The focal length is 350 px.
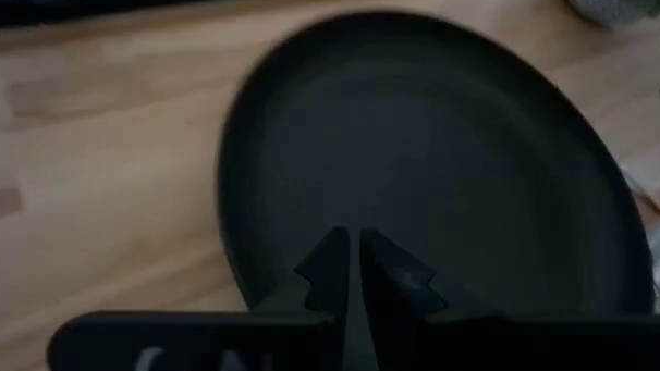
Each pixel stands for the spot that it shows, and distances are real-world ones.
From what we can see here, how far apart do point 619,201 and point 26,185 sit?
0.341 metres

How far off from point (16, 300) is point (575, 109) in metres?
0.342

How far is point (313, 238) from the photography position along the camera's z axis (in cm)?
18.8

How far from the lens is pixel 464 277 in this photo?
0.203 metres

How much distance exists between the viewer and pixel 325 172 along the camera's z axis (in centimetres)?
20.5

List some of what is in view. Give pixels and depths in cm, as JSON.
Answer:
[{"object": "plate", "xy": [432, 162], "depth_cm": 23.0}]

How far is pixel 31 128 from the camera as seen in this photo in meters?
0.176

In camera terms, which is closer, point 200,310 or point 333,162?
point 200,310

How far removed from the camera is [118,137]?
0.186 m

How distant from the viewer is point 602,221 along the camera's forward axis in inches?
9.04

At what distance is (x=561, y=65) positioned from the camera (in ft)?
1.044

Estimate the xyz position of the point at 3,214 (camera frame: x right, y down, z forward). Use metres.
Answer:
(-0.150, 0.014, 0.158)

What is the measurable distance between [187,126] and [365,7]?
173 mm

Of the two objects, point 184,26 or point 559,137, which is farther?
point 559,137

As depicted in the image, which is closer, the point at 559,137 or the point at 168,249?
the point at 168,249

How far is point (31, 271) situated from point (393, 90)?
221 millimetres

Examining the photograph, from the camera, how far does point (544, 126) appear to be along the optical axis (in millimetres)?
254

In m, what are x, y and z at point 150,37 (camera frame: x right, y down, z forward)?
(-0.111, -0.092, 0.216)
